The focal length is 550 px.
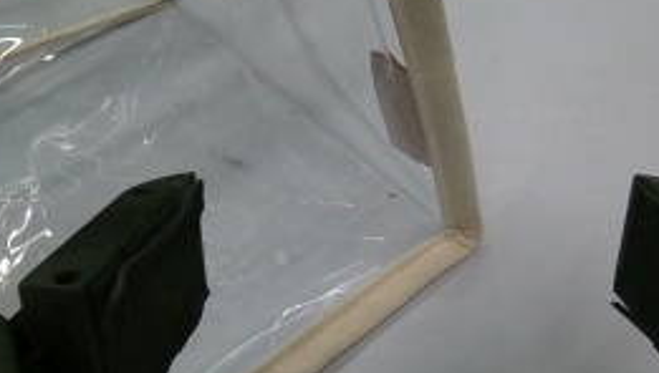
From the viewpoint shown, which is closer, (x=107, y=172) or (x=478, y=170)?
(x=478, y=170)

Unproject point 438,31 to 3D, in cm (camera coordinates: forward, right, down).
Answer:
(11.9, 2.4, -3.4)

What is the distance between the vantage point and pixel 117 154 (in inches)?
9.12

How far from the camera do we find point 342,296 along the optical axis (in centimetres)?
16.1

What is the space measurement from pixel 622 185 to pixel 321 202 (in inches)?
3.84

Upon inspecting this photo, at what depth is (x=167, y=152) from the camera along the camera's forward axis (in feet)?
0.740

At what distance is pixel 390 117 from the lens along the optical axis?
15.4 centimetres

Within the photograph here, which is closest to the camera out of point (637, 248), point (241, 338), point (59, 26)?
point (637, 248)

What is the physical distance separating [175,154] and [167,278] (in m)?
0.143

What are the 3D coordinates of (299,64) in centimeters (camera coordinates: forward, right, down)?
(25.3, -1.3, -5.5)

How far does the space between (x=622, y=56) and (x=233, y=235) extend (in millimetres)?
164

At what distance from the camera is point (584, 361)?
5.15 inches

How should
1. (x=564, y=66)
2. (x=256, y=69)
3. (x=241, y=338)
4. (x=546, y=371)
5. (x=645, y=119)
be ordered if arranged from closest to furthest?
(x=546, y=371) → (x=241, y=338) → (x=645, y=119) → (x=564, y=66) → (x=256, y=69)

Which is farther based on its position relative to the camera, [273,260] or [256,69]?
[256,69]

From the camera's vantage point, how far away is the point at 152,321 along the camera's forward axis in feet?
0.270

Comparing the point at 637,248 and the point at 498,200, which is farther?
the point at 498,200

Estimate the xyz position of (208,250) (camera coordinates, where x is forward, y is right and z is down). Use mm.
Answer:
(184, -40, 21)

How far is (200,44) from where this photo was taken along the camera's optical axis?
282 millimetres

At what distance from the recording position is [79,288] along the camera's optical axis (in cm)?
6.9

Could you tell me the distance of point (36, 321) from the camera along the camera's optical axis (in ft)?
0.234

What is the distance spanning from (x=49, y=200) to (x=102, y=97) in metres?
0.065

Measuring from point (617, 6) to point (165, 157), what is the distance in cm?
20.4

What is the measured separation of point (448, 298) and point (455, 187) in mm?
32
